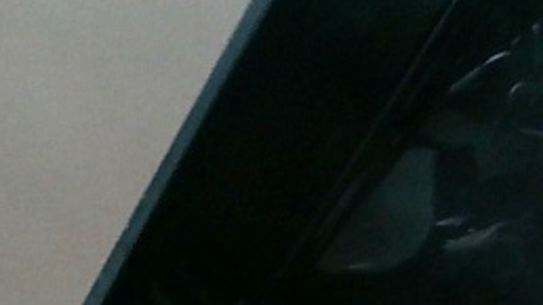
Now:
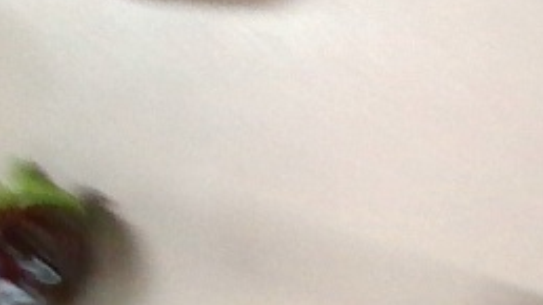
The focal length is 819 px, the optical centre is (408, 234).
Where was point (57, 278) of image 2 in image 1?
out of view
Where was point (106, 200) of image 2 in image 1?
out of view
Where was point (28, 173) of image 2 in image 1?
out of view
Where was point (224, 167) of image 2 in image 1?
out of view
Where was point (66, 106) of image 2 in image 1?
out of view
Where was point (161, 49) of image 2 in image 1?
out of view
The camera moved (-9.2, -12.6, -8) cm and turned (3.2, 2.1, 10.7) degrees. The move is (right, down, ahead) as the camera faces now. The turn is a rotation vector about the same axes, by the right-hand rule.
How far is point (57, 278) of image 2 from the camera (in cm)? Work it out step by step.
Same point in image 1: out of view, so can't triangulate
Depth ≈ 31.6 cm
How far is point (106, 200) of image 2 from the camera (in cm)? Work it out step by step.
Same point in image 1: out of view, so can't triangulate
Depth ≈ 35.1 cm
